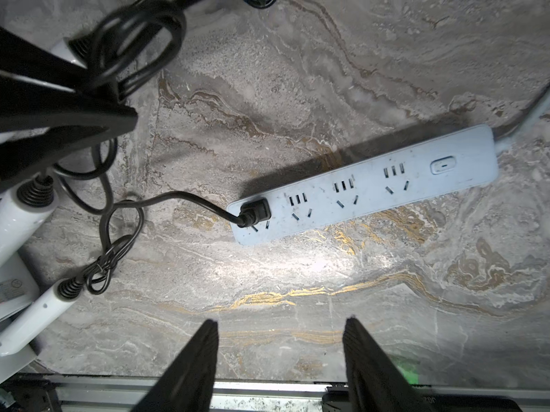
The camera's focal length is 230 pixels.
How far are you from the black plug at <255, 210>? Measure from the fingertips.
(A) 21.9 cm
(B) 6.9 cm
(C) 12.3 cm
C
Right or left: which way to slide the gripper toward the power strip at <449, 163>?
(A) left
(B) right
B
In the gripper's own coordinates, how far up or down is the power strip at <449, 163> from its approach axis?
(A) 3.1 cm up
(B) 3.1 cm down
A
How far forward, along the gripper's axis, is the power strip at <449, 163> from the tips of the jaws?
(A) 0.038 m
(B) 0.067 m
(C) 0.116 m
C
